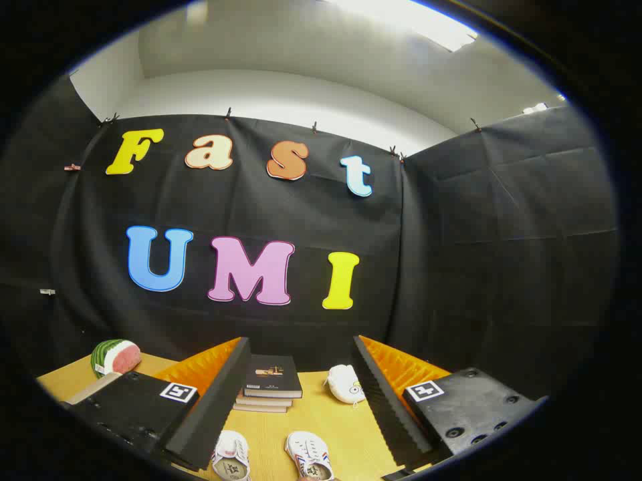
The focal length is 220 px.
Q1. I need to know: is the spot at (457, 305) over 2000mm from the camera? Answer yes or no.
A1. no

Q2. Kindly provide the distance between the spot at (457, 305) and the spot at (286, 270). No need to be exact. Reply in plain English.
A2. Straight line: 790mm.

Q3. Compute the depth of the spot at (286, 270) in camera coordinates. No need to be exact. Reply in plain English.
A3. About 936mm from the camera.

